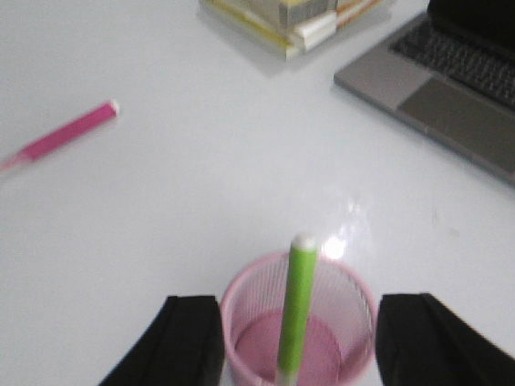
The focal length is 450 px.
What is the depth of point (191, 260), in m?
0.372
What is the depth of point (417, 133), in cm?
47.4
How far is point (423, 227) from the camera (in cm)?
40.9
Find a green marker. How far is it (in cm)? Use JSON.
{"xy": [303, 250], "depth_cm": 25.4}
